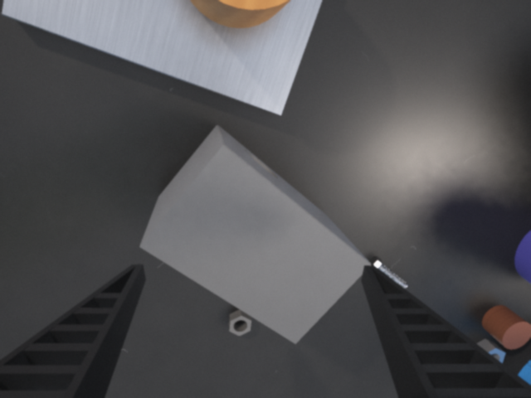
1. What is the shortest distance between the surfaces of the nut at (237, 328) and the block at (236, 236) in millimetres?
about 29 millimeters
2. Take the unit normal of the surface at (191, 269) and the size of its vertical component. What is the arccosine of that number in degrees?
about 0 deg
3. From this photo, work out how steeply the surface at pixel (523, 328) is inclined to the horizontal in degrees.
about 0 deg
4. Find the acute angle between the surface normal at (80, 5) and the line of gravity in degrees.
about 0 deg
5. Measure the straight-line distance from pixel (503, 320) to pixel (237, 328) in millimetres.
about 182 millimeters
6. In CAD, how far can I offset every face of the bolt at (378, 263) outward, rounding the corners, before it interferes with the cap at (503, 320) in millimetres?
about 76 millimeters
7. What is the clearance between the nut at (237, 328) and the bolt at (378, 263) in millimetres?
about 81 millimeters
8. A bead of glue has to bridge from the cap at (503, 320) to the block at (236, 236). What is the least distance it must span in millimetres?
about 151 millimeters
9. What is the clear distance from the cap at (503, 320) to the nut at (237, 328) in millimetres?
about 171 millimeters
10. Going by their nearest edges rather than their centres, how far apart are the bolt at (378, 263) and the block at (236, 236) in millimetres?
about 45 millimeters
